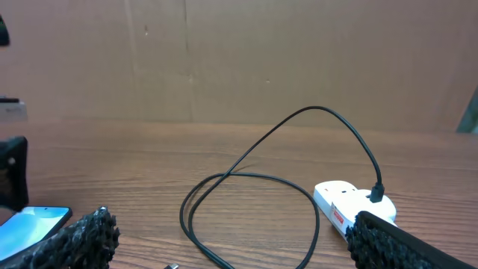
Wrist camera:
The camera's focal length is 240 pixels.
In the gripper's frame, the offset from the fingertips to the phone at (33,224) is 0.27 m to the left, 0.17 m down and 0.17 m forward.
